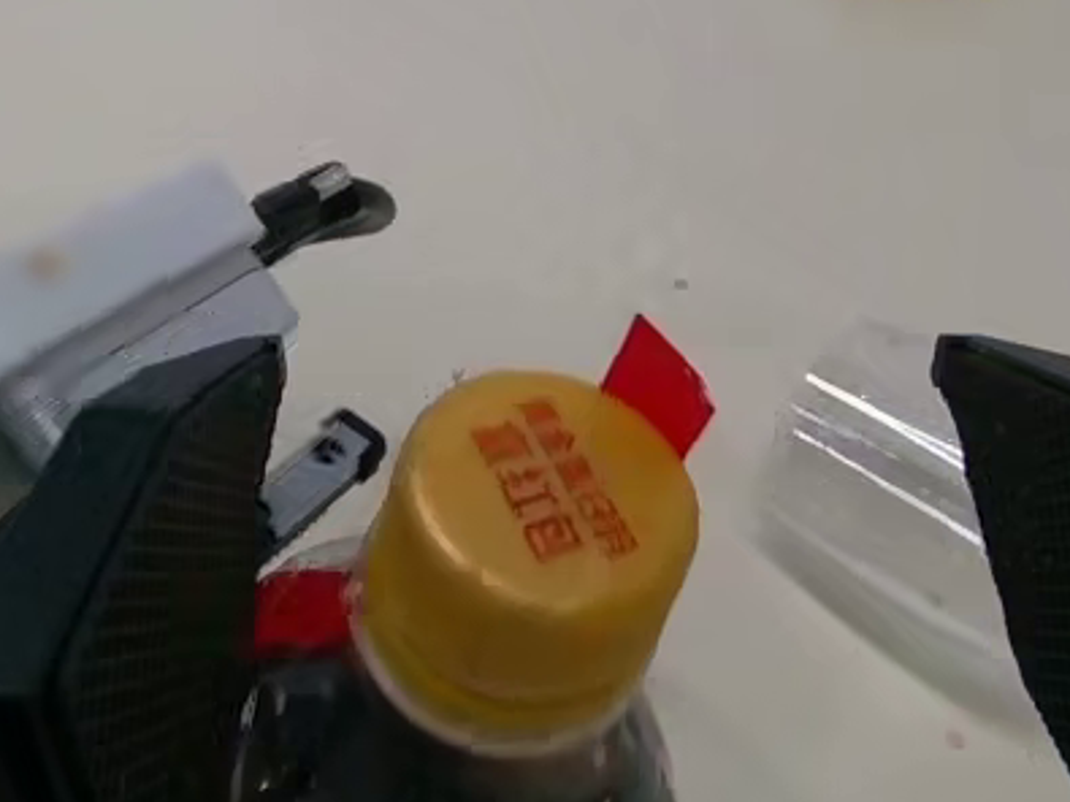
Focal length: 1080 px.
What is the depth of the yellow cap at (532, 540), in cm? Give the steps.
True size ≈ 3.2 cm
Opposite edges: (462, 727), (591, 384)
Size in the image = √((591 - 462)² + (727 - 384)²) = 366 px
Depth = focal length × true size / size in the image = 1080 × 3.2 / 366 = 9.4 cm
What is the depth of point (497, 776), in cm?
10.2
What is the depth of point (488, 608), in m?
0.09
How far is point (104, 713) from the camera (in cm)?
6.1
